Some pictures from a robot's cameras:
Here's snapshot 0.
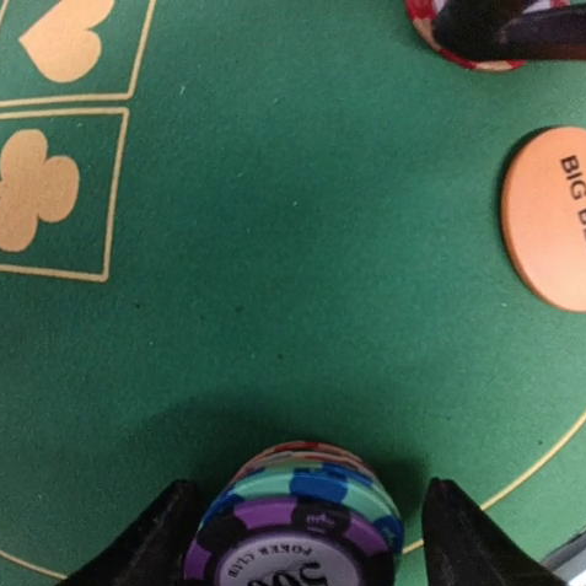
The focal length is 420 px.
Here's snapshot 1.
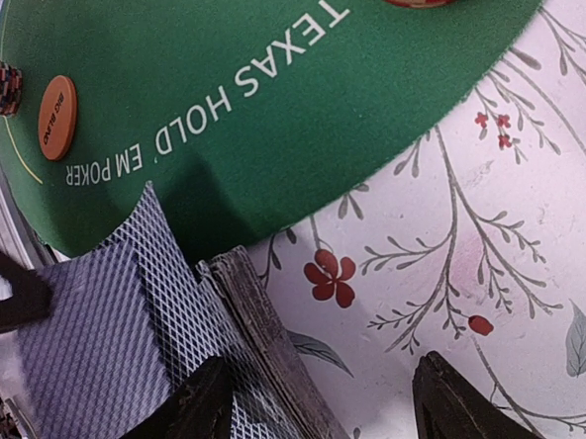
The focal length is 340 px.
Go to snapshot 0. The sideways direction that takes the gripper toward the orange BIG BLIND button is right.
